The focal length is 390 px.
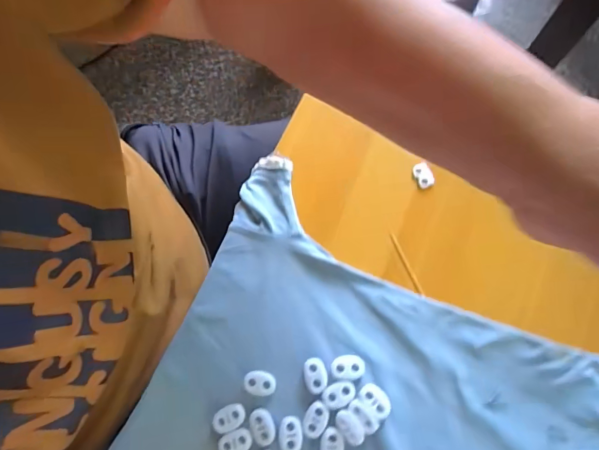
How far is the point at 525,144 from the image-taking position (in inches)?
5.22

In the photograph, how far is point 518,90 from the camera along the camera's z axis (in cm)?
13.2

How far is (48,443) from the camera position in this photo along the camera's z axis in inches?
7.84

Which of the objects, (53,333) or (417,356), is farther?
(417,356)

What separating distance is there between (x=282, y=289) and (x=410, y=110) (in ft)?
0.55

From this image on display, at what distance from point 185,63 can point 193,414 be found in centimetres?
95.1

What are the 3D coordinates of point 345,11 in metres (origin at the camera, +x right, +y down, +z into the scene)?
(0.020, -0.090, 0.163)

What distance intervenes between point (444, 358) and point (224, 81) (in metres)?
0.90

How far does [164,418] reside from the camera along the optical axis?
0.27m

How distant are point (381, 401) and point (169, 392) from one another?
14.8cm

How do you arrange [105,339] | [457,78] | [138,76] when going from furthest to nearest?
1. [138,76]
2. [105,339]
3. [457,78]

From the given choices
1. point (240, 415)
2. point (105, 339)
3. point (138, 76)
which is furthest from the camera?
point (138, 76)

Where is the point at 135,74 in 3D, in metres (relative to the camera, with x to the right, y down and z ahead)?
(-0.417, -0.382, 0.979)

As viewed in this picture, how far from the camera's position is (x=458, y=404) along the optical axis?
0.849 feet

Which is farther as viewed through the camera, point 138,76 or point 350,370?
point 138,76

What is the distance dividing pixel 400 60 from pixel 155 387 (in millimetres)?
262

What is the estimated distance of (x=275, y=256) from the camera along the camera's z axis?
0.29 metres

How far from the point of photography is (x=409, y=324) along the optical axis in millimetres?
272

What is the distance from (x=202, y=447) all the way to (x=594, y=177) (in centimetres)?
26.6

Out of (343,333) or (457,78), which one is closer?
(457,78)

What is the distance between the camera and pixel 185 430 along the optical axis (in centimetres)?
26.5

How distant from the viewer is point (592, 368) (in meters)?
0.26

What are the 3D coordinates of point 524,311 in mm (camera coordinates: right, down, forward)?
(164, 63, 282)
